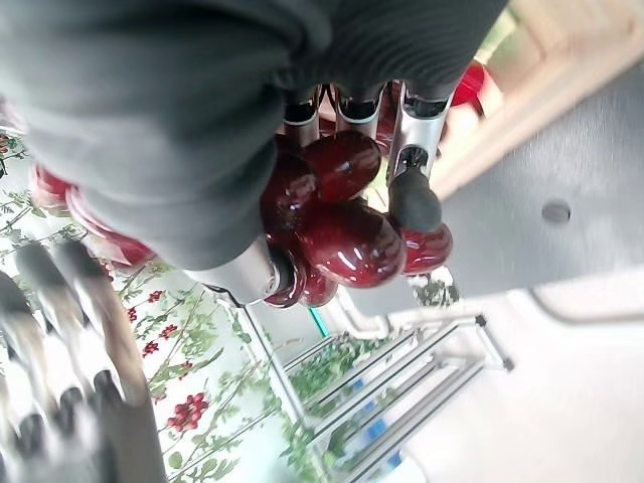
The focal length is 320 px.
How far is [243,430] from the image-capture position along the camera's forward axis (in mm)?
948

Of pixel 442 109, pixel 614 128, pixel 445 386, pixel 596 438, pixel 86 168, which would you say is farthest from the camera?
pixel 445 386

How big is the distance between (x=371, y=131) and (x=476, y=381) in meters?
1.43

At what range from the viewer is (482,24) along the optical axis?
2.68 inches

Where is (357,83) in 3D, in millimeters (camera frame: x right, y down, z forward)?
(12, -41, 75)

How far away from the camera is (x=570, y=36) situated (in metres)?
0.22

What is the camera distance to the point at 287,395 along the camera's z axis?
973 millimetres

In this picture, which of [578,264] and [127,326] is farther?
[578,264]

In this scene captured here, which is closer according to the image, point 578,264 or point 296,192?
point 296,192

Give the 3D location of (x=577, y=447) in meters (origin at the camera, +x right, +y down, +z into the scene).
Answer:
(0.883, 0.623, 1.030)

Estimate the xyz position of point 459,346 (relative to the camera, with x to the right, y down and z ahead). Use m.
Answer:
(0.624, 0.368, 1.307)

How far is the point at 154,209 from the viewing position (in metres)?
0.06

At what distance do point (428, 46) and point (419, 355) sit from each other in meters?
1.43

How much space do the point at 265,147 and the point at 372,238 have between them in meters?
0.05

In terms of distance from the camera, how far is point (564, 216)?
37.6 cm

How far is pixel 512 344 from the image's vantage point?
110.0cm

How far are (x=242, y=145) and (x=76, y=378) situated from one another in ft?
0.64

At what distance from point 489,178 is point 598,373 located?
867 millimetres

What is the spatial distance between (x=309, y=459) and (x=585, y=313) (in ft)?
2.95

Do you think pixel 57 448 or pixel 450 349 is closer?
pixel 57 448

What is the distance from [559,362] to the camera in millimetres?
983

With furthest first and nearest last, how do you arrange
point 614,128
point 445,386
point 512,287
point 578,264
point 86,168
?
point 445,386 > point 512,287 > point 578,264 > point 614,128 > point 86,168

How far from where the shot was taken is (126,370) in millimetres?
182
